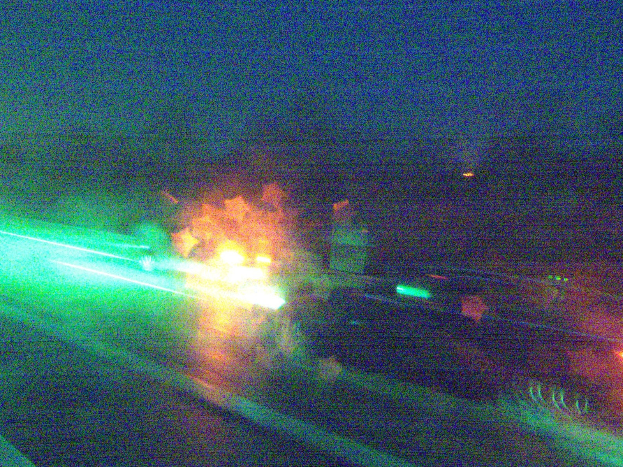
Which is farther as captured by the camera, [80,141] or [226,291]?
[80,141]

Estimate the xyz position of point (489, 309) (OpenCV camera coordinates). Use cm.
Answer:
(195, 80, 416)

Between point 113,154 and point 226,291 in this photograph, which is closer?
point 226,291

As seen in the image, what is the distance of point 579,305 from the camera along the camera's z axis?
361 cm

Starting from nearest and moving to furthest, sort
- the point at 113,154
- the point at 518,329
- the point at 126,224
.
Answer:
the point at 518,329
the point at 113,154
the point at 126,224

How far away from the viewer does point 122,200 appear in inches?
1377

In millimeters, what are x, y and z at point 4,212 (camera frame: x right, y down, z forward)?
(-32324, -2110, 41054)

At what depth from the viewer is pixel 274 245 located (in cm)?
2656

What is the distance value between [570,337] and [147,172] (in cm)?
3038

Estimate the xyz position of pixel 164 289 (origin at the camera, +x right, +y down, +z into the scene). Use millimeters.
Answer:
(-3530, 1294, 9274)

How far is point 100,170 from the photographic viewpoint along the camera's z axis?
33273mm

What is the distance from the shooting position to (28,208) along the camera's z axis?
3647 centimetres

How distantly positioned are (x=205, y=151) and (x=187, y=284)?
76.9 feet

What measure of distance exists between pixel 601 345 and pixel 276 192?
944 inches

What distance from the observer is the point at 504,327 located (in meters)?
3.73

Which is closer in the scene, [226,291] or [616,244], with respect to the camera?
[226,291]

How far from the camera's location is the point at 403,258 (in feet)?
63.5

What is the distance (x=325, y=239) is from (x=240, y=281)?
1592cm

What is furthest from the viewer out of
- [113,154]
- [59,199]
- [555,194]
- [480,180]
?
[59,199]

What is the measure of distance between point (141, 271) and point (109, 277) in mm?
2246

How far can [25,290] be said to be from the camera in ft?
22.3

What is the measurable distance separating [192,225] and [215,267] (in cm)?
1782

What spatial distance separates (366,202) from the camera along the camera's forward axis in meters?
25.1
